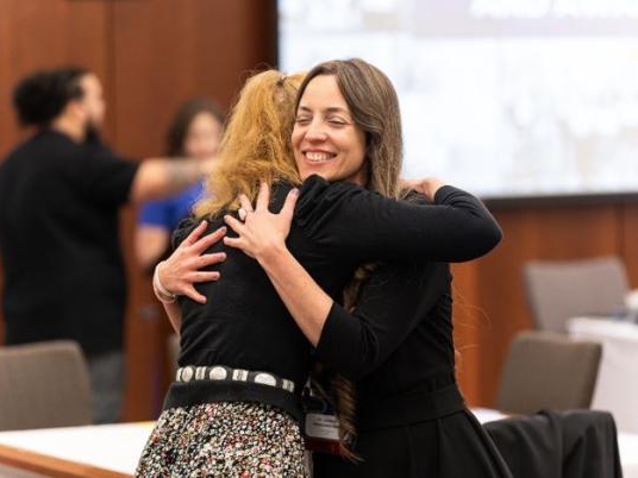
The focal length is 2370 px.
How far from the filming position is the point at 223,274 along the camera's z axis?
168 inches

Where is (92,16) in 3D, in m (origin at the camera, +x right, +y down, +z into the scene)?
(-1.03, -1.01, 10.76)

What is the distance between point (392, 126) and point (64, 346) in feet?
9.05

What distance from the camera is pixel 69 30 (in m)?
10.7

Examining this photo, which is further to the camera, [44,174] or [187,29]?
[187,29]

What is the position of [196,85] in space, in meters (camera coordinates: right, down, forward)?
(-0.58, -0.73, 11.29)

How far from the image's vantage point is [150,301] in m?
10.9

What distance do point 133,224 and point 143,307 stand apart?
0.39m

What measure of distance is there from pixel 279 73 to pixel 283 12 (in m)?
6.65

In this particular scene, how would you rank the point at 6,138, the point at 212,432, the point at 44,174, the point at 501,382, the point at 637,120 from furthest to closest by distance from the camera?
the point at 637,120
the point at 6,138
the point at 44,174
the point at 501,382
the point at 212,432

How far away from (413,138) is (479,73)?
0.60 metres

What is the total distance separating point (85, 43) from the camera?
1073cm

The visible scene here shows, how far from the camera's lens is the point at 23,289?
864cm

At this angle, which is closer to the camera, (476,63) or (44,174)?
(44,174)

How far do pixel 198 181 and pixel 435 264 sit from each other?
4.32 metres

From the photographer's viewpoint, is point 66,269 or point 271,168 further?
point 66,269

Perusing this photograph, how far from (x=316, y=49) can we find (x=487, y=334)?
2024 mm

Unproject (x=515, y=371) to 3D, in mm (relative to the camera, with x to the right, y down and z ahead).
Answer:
(583, 393, 7016)

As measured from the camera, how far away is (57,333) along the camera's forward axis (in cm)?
861

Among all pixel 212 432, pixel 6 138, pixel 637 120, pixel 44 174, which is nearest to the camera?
pixel 212 432

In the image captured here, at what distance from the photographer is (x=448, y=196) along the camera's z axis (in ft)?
14.6

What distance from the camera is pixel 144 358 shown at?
434 inches

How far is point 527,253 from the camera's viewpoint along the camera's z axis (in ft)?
41.6
